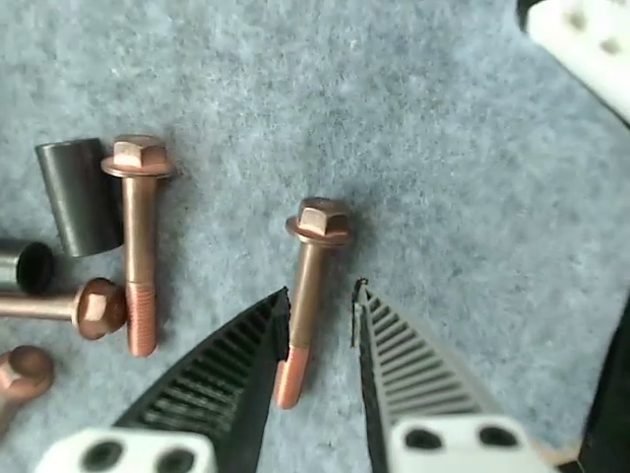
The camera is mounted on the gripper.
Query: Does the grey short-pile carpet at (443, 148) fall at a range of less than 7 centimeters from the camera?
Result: No.
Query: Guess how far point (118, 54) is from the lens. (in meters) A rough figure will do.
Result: It's 0.14 meters away.
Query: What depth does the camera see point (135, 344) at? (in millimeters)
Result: 153 millimeters, roughly.
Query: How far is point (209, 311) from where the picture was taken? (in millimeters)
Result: About 155 millimeters.
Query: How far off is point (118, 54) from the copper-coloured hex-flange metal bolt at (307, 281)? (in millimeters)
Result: 91 millimeters or so.
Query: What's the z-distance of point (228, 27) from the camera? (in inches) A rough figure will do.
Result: 5 inches, roughly.
